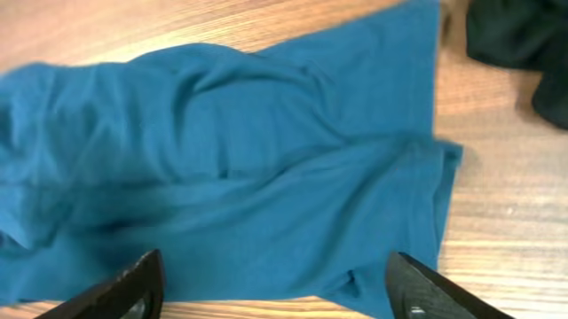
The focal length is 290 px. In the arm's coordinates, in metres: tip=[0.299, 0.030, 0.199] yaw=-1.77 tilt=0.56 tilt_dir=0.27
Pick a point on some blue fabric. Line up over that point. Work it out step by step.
Blue fabric: at (257, 163)
Where the gripper would land: (338, 206)
Offset right in the picture ≈ -0.086 m
Offset up in the picture ≈ 0.045 m
Picture right, in the arm's axes = (cos(yaw), sin(yaw)) = (cos(-1.77), sin(-1.77)) = (-0.198, -0.980)
Picture up, in the arm's axes = (-sin(yaw), cos(yaw)) = (0.980, -0.198)
Move = offset right × picture right + offset up × picture up = -0.086 × (-0.198, -0.980) + 0.045 × (0.980, -0.198) = (0.061, 0.075) m
Target = tip + move = (0.299, 0.030) + (0.061, 0.075) = (0.360, 0.105) m
Length of the move = √(0.061² + 0.075²) = 0.097 m
Lined up before moving (within 0.02 m)? 0.097 ≥ 0.02, so no
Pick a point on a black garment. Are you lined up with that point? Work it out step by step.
Black garment: at (517, 27)
Where the gripper would land: (338, 206)
Offset right in the picture ≈ 0.151 m
Offset up in the picture ≈ 0.153 m
Picture right, in the arm's axes = (cos(yaw), sin(yaw)) = (cos(-1.77), sin(-1.77)) = (-0.198, -0.980)
Picture up, in the arm's axes = (-sin(yaw), cos(yaw)) = (0.980, -0.198)
Move = offset right × picture right + offset up × picture up = 0.151 × (-0.198, -0.980) + 0.153 × (0.980, -0.198) = (0.120, -0.178) m
Target = tip + move = (0.299, 0.030) + (0.120, -0.178) = (0.419, -0.148) m
Length of the move = √(0.120² + (-0.178)²) = 0.215 m
Lined up (within 0.02 m)? 0.215 ≥ 0.02, so no
